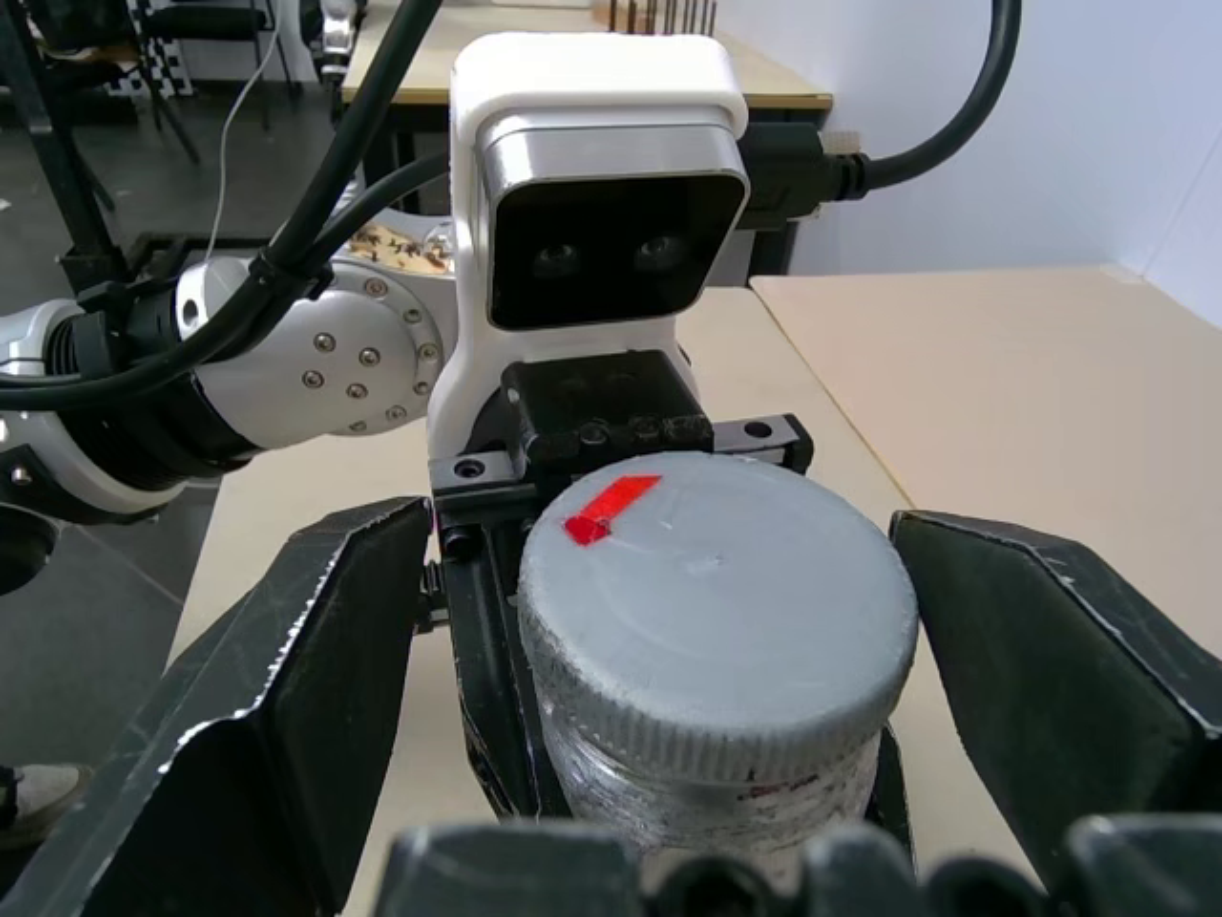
(1) gripper aperture needed for the lid at x=715, y=581?
[A] 0.127 m
[B] 0.043 m
[C] 0.074 m
Solution: B
(2) Depth to the lid at x=715, y=581, please.
[A] 0.085 m
[B] 0.049 m
Solution: A
